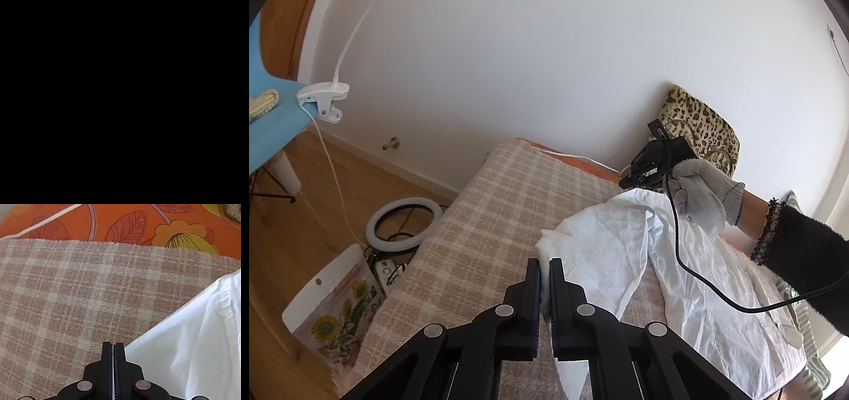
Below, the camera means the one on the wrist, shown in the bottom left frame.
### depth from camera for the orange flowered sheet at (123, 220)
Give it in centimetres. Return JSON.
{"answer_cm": 20.9}

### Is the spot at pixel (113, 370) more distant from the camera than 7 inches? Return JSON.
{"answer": false}

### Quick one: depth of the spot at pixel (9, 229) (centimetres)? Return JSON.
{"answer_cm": 25.2}

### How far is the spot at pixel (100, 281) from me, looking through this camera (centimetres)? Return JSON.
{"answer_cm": 18.3}

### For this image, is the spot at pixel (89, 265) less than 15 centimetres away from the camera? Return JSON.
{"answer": false}

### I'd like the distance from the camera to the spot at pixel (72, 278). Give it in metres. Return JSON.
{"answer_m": 0.190}

